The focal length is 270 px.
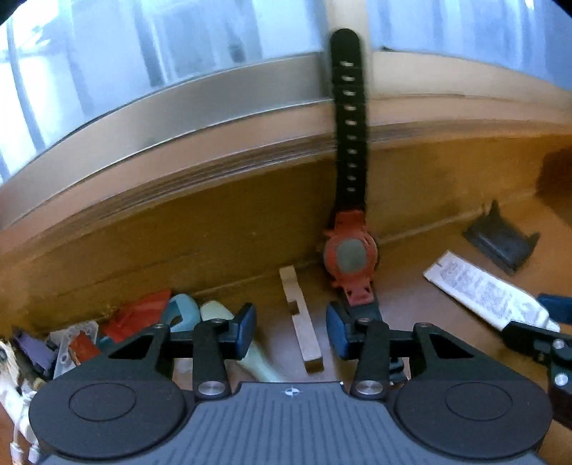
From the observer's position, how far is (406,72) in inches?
8.73

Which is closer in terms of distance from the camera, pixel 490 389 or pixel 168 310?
pixel 490 389

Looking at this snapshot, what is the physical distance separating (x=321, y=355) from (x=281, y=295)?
55mm

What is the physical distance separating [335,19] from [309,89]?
83 millimetres

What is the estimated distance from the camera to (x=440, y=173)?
18.0cm

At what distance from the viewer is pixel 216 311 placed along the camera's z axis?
0.174 meters

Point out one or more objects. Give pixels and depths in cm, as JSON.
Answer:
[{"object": "watch", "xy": [350, 257], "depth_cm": 17.4}]

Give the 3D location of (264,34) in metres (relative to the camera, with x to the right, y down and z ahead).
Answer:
(-0.033, -0.249, 0.242)

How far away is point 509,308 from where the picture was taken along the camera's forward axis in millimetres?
133

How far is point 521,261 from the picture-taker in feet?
0.546

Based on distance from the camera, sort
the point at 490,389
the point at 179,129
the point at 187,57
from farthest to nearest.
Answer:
the point at 187,57
the point at 179,129
the point at 490,389

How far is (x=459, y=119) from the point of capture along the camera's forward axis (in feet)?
0.558

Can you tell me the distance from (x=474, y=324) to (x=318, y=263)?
4.89 inches

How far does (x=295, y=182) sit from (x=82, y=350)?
197mm

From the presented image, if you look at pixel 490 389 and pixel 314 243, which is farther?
pixel 314 243

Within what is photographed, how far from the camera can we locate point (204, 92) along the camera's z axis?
0.746 ft

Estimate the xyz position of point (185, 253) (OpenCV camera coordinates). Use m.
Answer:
(-0.072, 0.005, 0.171)

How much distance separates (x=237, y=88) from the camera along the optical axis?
0.232m
